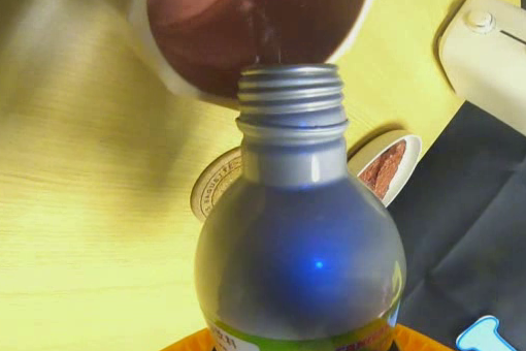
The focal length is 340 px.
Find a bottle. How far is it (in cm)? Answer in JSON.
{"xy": [300, 247], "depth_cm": 7.9}
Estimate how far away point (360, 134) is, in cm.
44.0
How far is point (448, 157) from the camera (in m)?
0.69
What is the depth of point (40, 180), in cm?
18.1
